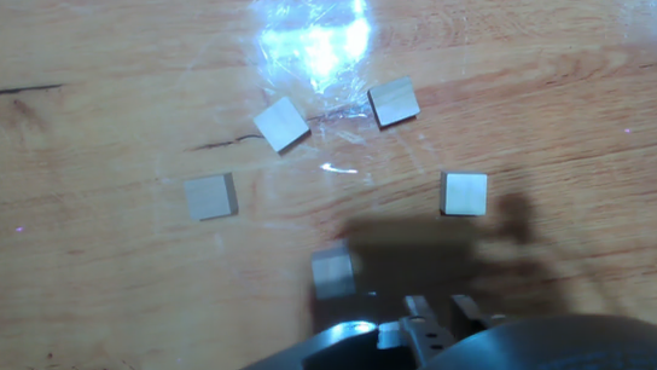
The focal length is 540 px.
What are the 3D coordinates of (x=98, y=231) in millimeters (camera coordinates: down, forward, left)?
(36, 432, 178)

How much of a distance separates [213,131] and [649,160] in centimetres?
34.0

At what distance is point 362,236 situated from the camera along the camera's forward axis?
0.430 meters

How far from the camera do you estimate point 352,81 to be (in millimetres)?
416

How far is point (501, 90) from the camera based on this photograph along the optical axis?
0.416m

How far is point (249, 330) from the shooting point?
440 mm

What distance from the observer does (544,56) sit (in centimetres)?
41.3

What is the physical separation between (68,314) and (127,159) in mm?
133

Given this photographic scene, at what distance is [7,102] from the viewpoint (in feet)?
1.380

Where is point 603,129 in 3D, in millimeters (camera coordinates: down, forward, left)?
(-43, 419, -214)

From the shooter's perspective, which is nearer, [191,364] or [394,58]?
[394,58]

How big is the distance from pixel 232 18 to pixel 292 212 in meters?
0.153

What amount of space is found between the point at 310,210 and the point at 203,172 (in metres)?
0.088

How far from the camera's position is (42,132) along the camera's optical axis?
42.3 cm

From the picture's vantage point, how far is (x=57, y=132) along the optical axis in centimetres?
42.3

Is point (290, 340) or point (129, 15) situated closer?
point (129, 15)

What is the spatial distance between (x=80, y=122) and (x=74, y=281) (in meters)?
0.123

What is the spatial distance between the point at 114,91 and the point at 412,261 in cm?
26.4

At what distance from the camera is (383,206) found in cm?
42.7

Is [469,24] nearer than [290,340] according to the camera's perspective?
Yes

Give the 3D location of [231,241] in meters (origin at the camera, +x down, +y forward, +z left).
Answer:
(0.044, 0.432, 0.076)
